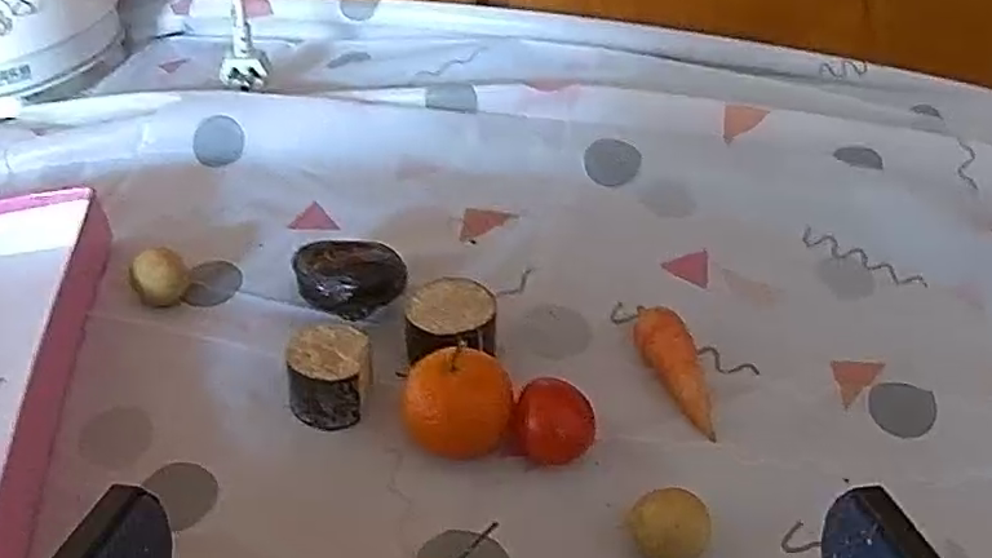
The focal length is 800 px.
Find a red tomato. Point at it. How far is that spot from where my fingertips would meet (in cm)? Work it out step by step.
Where the fingertips would meet: at (499, 472), depth ≈ 12.9 cm
Red tomato: at (550, 416), depth ≈ 26.6 cm
Forward = object depth − fingertip depth = 26.6 − 12.9 = 13.7 cm
Right of the fingertips ≈ 1.9 cm
Down from the fingertips ≈ 1.9 cm
Distance = √(forward² + right² + down²) = √(13.7² + 1.9² + 1.9²) = 14.0 cm
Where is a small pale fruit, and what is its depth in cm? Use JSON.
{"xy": [156, 270], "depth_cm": 32.6}
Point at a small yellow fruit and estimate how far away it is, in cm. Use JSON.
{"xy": [673, 527], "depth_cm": 23.3}
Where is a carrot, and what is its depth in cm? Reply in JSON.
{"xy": [665, 346], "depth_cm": 30.6}
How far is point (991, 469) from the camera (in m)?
0.261
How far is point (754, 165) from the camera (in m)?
0.414
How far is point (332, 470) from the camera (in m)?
0.270
